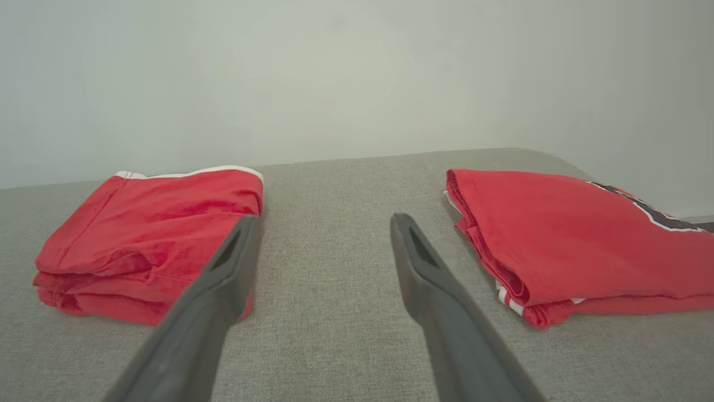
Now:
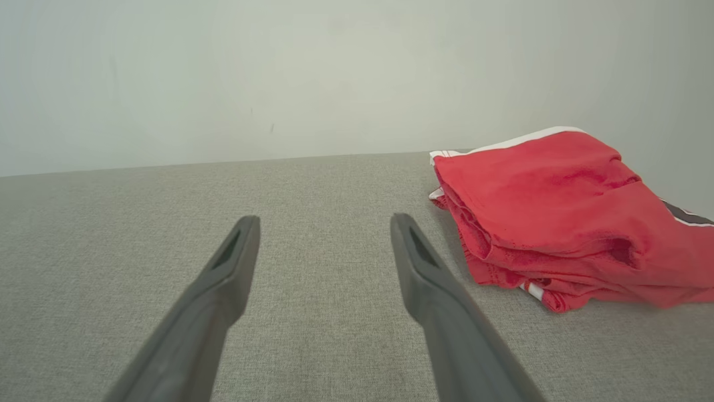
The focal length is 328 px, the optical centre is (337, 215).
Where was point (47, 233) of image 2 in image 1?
[7, 258]
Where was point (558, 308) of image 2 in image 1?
[539, 324]
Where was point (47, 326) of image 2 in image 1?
[2, 363]
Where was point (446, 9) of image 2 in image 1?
[422, 8]
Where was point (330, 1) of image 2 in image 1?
[303, 2]
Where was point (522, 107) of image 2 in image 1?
[501, 106]
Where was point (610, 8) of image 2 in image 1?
[586, 5]
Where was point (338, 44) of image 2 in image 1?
[313, 46]
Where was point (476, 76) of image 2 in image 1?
[454, 76]
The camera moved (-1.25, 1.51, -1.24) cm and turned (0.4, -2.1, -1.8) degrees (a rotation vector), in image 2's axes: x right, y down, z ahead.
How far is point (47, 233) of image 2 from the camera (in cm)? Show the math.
In image 1: (7, 258)
Lens distortion: too large to triangulate
Depth ≈ 33.3 cm
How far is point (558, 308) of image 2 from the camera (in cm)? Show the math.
In image 1: (539, 324)
Lens distortion: small
With the camera's turn undone = (539, 324) rotated by (-0.4, 2.1, 1.8) degrees = (553, 336)
Disparity in y = 336 − 308 = 28 px
Pixels from centre = 336 − 215 = 121 px
Depth = (focal length × move down − pixels from centre × move ahead) / disparity = (328 × 1.51 − 121 × (-1.24)) / 28 = (495.28 − (-150.04)) / 28 = 645.32 / 28 = 23.0 cm
